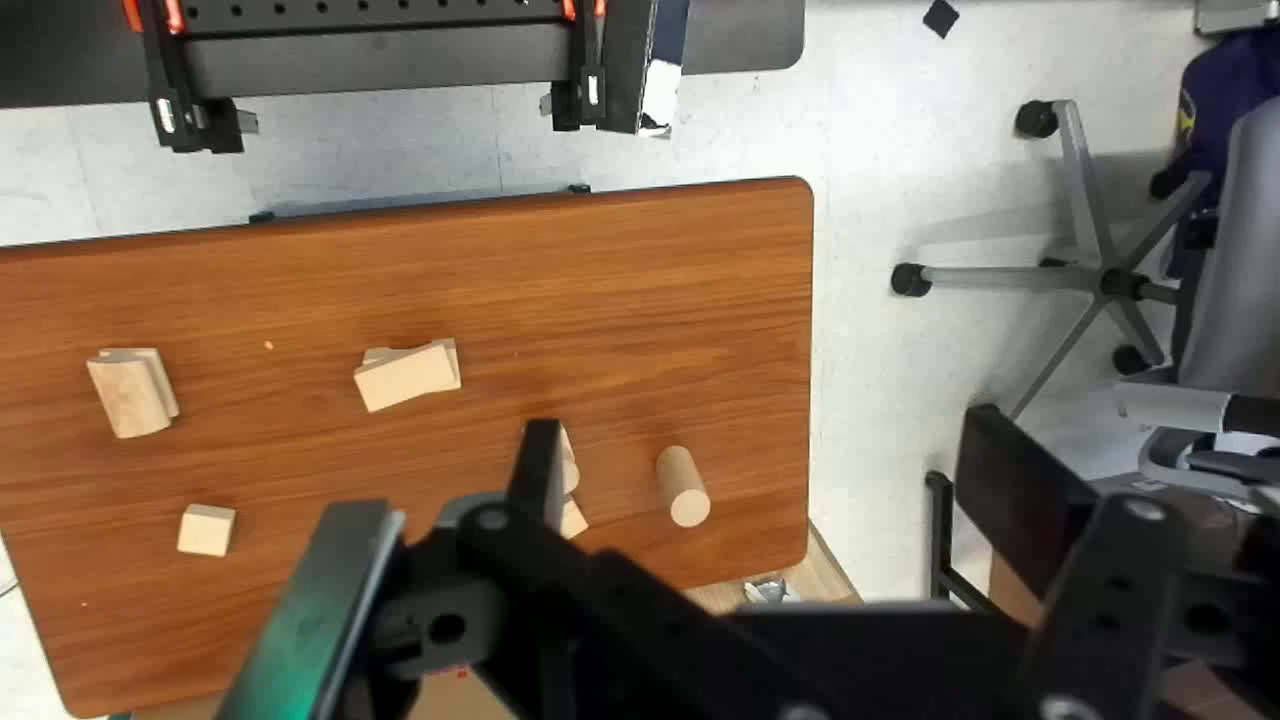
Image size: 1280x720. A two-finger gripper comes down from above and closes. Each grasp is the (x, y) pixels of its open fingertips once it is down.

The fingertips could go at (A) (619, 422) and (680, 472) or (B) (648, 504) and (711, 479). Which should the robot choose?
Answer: B

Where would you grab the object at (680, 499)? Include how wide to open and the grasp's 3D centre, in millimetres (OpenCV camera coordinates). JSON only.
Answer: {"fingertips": [[650, 482], [708, 488]], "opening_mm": 49, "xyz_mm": [31, 95, 570]}

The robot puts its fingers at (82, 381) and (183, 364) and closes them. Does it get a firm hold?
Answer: Yes

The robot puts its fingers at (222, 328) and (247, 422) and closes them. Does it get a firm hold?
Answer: No

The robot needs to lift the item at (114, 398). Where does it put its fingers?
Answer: [[93, 396], [183, 376]]

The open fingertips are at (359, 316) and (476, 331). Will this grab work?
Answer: No

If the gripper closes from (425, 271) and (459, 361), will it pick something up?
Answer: No

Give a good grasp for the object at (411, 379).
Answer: [[399, 329], [423, 397]]

